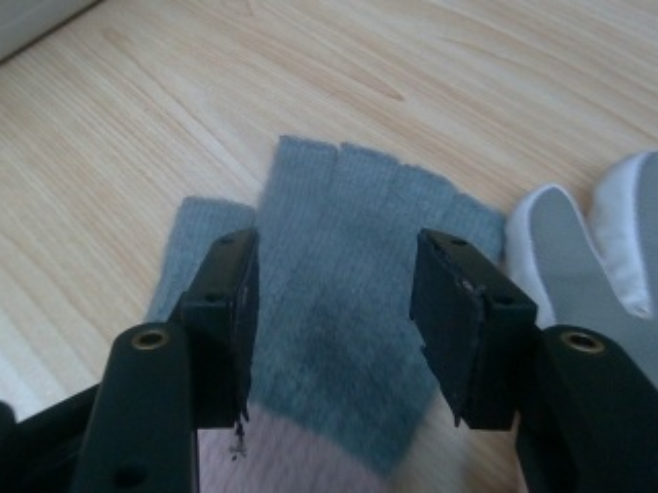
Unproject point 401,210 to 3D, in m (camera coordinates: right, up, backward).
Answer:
(0.026, 0.013, -0.163)

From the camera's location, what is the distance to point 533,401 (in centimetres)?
7.1

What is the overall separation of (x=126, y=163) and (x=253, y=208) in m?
0.059

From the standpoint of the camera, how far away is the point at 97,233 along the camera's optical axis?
0.537ft

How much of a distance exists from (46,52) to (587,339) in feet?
0.813

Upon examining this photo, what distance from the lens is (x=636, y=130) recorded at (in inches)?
7.93

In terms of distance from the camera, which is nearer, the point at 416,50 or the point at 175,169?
the point at 175,169

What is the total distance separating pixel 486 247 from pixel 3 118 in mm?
209

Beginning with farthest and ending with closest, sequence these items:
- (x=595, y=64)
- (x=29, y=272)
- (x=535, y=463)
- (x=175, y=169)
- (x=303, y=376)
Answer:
(x=595, y=64) → (x=175, y=169) → (x=29, y=272) → (x=303, y=376) → (x=535, y=463)

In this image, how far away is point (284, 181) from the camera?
0.561ft

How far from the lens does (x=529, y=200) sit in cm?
15.6

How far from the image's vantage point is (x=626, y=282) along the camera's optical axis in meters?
0.138

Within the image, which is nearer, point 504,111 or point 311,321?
point 311,321

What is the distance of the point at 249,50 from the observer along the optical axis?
213 millimetres

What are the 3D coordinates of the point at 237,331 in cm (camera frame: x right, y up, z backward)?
(-1.6, -1.5, -7.5)

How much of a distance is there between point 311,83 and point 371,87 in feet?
0.089

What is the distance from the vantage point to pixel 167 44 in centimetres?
21.2

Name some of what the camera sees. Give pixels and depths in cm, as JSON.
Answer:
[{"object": "grey-and-pink knit glove", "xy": [342, 309], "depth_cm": 14.5}]
